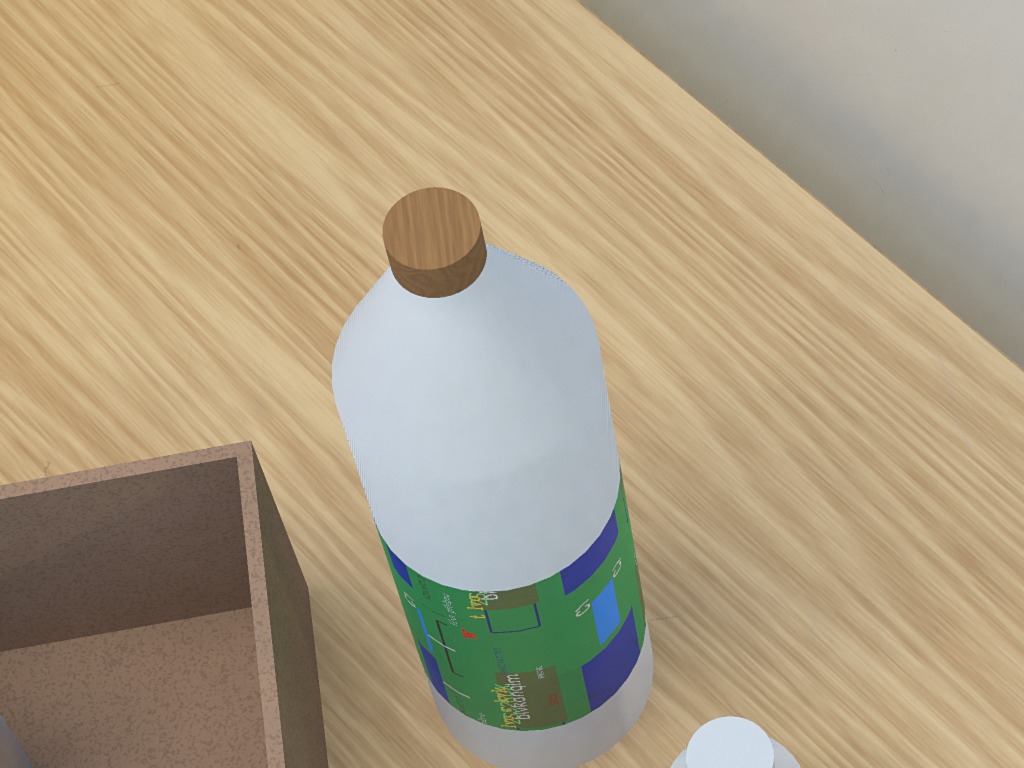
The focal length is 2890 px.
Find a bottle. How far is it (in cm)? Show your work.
Position in the image: (496, 489)
Edges: (368, 500), (618, 457)
Size in the image = √((618 − 368)² + (500 − 457)²) = 254 px
True size ≈ 8.6 cm
Depth = focal length × true size ÷ size in the image = 2890 × 8.6 ÷ 254 = 97.9 cm
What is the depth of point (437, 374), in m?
0.899
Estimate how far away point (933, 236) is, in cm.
126.2
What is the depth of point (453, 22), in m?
1.310
